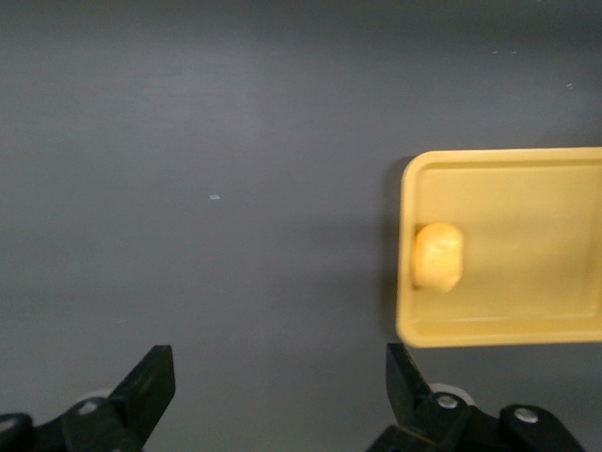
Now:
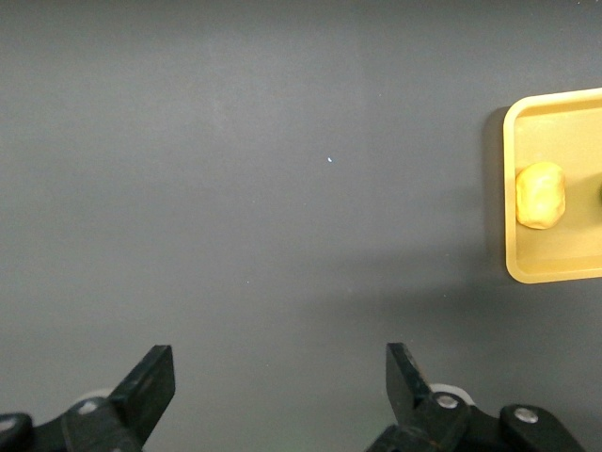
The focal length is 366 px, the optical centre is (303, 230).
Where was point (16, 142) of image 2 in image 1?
out of view
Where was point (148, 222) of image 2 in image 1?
[5, 248]
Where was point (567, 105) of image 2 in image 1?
[474, 164]
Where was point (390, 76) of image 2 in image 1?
[287, 111]
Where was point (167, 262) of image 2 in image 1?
[29, 293]
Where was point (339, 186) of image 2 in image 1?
[224, 227]
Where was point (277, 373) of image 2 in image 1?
hidden
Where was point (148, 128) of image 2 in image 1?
[4, 142]
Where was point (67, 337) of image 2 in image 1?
out of view
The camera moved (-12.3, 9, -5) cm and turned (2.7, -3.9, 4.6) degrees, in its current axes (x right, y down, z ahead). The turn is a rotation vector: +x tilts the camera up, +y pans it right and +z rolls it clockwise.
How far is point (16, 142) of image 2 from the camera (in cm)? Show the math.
Match in image 1: out of view, so can't triangulate
Depth ≈ 54.5 cm
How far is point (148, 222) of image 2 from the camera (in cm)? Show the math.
Match in image 1: (5, 248)
Lens distortion: small
With the camera's turn undone = (5, 248) rotated by (-2.7, 3.9, -4.6) degrees = (46, 286)
Parallax in x = 46 - 148 = -102 px
Pixels from centre = 46 - 303 = -257 px
Depth = (focal length * move right - pixels from centre * move ahead) / parallax = (366 * (-12.3) - (-257) * (-5)) / (-102) = (-4501.8 - 1285) / (-102) = -5786.8 / (-102) = 56.7 cm
